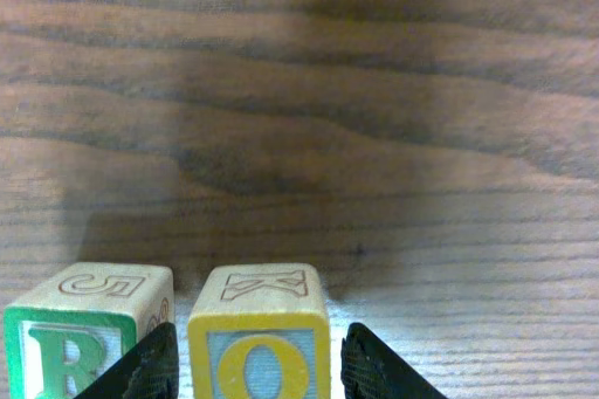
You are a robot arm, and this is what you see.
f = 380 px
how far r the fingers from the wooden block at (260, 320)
2.1 cm
